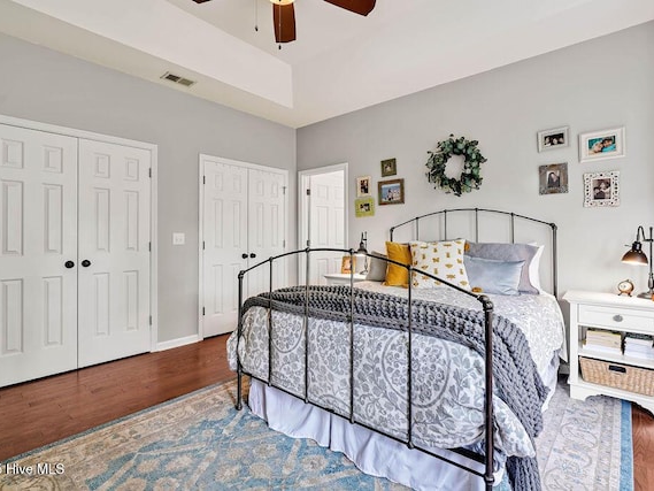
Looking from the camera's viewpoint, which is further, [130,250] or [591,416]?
[130,250]

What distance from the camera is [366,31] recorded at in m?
3.31

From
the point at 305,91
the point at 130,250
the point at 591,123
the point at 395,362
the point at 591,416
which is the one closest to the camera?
the point at 395,362

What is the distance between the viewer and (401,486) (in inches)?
60.8

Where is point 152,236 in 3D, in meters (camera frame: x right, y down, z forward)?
(-1.71, -0.09, 3.44)

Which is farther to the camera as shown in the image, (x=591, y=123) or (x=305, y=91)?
(x=305, y=91)

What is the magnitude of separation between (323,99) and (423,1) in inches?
52.2

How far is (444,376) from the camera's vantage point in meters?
1.35

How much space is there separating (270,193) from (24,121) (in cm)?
245

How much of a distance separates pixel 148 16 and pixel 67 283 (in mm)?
2279

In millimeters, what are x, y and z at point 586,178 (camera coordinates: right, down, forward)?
(2014, -516, 2747)

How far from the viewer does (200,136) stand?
12.6ft

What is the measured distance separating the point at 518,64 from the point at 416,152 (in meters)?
1.13

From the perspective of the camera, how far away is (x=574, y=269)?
2.81m

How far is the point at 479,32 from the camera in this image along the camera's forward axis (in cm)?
270

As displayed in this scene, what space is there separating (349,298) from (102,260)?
252 centimetres

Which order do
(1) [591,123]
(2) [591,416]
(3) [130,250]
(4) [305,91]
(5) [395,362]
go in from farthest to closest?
(4) [305,91] > (3) [130,250] > (1) [591,123] > (2) [591,416] > (5) [395,362]

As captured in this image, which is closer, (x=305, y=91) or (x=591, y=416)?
(x=591, y=416)

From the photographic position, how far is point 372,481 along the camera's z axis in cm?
158

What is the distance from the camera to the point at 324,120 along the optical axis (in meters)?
4.51

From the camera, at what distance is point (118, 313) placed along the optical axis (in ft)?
10.6

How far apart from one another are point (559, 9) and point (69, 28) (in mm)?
3409

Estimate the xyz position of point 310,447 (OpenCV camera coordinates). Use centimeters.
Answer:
(-8, 105, 183)
